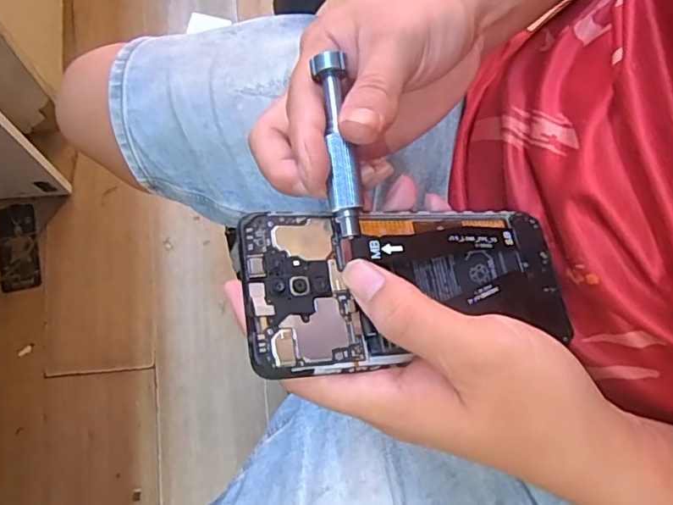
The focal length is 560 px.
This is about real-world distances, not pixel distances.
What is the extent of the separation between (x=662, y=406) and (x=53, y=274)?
954mm

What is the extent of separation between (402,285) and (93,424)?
0.854 meters

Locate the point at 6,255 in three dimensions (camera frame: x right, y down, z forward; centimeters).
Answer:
(-59.7, 0.5, 97.1)

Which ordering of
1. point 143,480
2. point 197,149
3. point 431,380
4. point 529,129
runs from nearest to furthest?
point 431,380
point 529,129
point 197,149
point 143,480

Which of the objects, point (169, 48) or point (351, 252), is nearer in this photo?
point (351, 252)

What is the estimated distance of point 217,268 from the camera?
1.010 meters

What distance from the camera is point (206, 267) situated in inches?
39.46

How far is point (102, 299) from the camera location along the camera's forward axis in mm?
983

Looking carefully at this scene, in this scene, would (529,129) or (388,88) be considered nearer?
(388,88)

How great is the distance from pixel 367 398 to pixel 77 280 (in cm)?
89.1

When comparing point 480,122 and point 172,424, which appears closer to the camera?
point 480,122

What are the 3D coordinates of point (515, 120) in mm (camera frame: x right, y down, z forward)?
(106, -79, 346)

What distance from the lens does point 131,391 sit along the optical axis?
0.935 metres

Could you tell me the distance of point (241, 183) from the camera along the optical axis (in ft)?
1.563

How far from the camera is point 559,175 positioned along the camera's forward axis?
0.304m

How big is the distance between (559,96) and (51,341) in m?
0.914

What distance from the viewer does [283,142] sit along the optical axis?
276mm

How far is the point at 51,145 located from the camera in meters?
1.031

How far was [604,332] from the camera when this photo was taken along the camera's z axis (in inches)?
12.39

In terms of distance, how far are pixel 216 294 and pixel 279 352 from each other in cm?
78.4

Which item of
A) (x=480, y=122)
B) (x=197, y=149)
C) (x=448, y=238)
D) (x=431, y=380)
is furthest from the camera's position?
(x=197, y=149)

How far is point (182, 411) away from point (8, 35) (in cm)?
63.5

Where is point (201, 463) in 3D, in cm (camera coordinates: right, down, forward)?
(-22.5, 35.3, 92.3)
